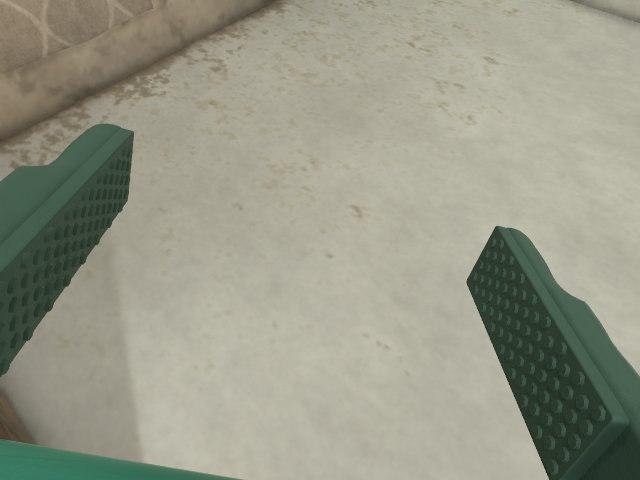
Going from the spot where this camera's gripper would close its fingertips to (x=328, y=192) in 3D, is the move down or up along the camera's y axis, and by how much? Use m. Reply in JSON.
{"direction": "up", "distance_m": 0.079}

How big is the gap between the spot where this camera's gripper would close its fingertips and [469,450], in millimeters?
579

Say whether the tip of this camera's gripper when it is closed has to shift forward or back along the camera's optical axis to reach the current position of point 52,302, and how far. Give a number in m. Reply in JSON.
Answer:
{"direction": "back", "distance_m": 0.045}

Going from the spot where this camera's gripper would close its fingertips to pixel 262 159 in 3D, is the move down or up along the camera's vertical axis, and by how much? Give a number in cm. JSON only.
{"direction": "up", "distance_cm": 14.9}

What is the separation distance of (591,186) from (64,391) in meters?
0.91

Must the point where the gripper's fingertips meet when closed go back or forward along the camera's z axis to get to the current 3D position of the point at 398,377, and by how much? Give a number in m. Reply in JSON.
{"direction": "forward", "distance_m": 0.540}

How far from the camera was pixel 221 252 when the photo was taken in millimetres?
838

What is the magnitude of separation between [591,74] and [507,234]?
114.7 centimetres

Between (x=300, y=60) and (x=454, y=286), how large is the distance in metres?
0.69

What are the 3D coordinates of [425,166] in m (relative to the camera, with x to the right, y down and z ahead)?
(0.198, -0.138, 0.940)

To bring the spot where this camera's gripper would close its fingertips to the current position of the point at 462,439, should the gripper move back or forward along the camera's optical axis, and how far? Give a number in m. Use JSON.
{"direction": "forward", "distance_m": 0.485}

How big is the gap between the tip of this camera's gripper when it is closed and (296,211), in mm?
743

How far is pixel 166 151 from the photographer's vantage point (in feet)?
3.30

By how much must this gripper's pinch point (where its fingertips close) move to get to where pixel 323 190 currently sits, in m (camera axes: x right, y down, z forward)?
(0.008, -0.083, 0.769)

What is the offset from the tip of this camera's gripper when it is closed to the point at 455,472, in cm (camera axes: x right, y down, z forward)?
(16.6, 29.0, 46.2)

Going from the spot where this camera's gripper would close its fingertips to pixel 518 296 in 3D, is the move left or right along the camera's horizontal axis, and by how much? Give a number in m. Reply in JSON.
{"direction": "right", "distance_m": 0.052}

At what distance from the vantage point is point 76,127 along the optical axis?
1.07 meters

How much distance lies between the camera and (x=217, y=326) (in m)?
0.75

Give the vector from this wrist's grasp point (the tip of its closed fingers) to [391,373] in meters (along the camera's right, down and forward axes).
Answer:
(0.100, 0.192, 0.544)

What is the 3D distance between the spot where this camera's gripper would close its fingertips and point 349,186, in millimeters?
779
